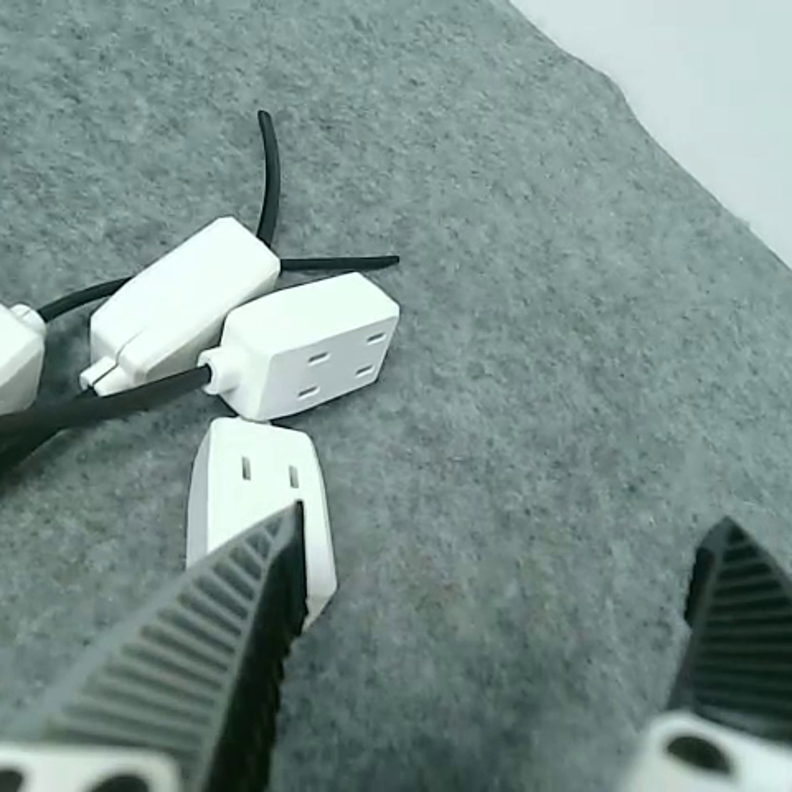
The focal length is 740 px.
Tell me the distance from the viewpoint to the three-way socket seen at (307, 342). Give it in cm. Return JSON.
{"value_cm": 18.3}
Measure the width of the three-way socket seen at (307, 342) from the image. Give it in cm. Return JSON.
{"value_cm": 3.2}
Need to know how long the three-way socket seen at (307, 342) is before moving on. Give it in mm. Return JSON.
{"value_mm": 53}
